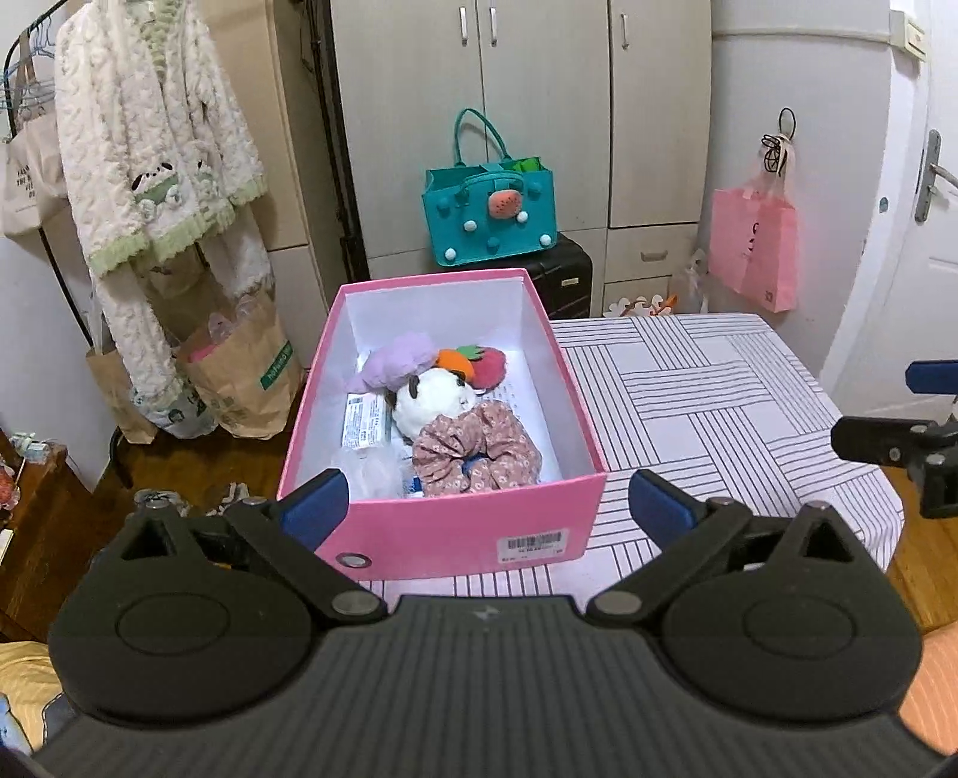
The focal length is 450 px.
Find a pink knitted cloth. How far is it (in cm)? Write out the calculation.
Position in the image: (490, 430)
Opposite edges: (412, 456), (530, 440)
Size in pixels = √((530 - 412)² + (456 - 440)²) = 119 px
Actual size ≈ 9.5 cm
Depth = focal length · actual size / size in pixels = 450 · 9.5 / 119 = 35.9 cm
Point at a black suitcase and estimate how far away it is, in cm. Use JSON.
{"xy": [560, 271], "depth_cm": 103.8}
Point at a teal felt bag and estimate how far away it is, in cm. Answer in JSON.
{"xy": [494, 209], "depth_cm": 91.5}
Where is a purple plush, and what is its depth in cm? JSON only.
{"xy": [411, 355], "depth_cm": 39.0}
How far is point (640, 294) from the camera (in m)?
1.40
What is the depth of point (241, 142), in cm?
86.2
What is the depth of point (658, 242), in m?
1.30
